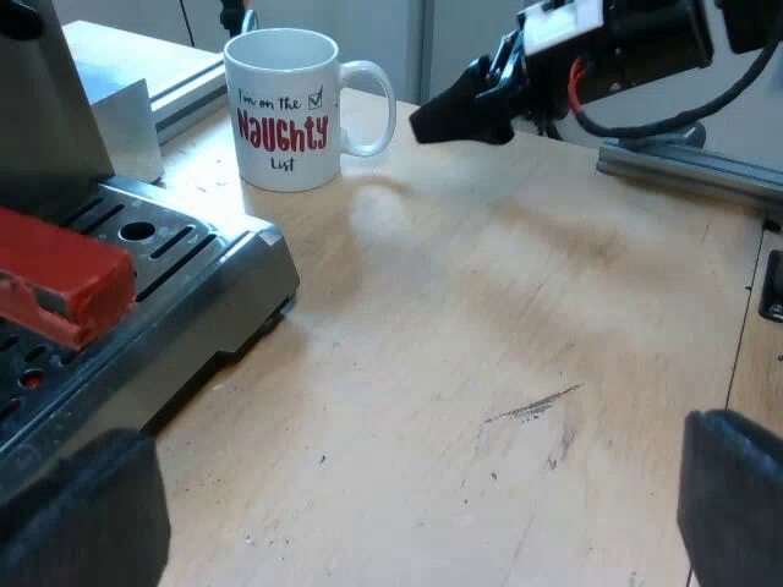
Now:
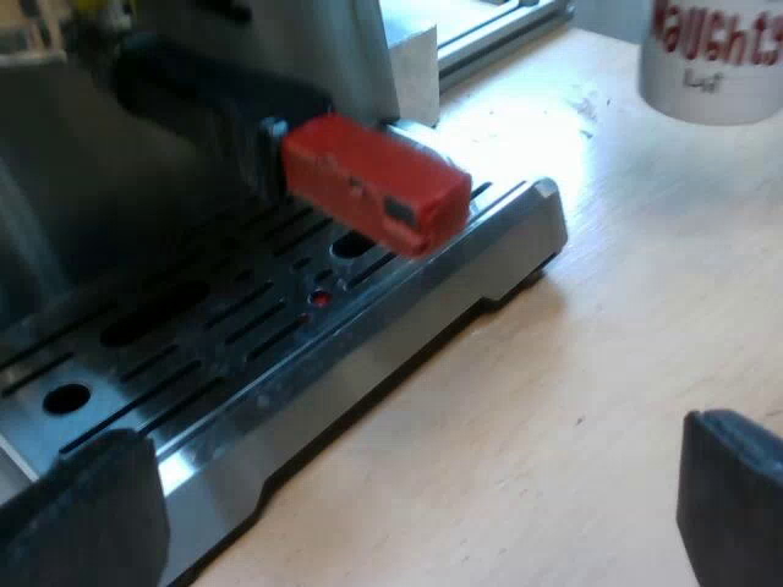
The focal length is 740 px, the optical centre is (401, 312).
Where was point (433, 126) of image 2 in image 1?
[156, 179]
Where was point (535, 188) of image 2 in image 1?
[259, 237]
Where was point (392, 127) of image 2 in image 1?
[104, 186]
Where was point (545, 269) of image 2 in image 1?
[281, 314]
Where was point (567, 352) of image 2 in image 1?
[307, 394]
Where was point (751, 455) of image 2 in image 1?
on the gripper
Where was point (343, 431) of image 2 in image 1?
hidden
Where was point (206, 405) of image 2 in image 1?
out of view
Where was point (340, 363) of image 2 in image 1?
[60, 447]
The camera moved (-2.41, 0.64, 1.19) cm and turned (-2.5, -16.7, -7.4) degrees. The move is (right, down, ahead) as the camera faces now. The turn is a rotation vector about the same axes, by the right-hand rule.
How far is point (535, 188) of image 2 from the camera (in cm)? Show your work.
Match in image 1: (259, 237)
Lens distortion: small
Without the rotation = (259, 237) rotated by (2.5, 16.7, 7.4) degrees = (489, 201)
Parallax in x = 489 - 535 = -46 px
Pixels from centre = 489 - 401 = 88 px
Depth = (focal length · move right - pixels from centre · move ahead) / parallax = (740 · (-2.41) - 88 · 1.19) / (-46) = (-1783.4 - 104.72) / (-46) = -1888.12 / (-46) = 41.0 cm
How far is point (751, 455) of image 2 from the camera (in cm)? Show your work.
Match in image 1: it moves with the camera, so can't triangulate
Estimated depth ≈ 9.7 cm
